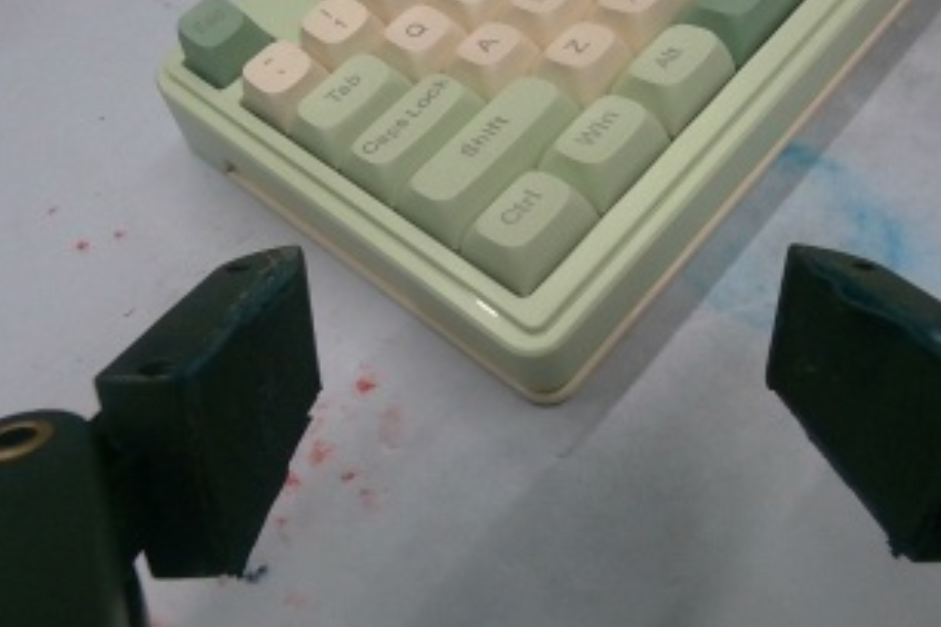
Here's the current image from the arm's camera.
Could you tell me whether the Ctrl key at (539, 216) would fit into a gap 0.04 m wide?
Yes
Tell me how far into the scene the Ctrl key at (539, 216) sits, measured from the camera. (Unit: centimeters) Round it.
13 cm
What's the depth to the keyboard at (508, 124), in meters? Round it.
0.14 m
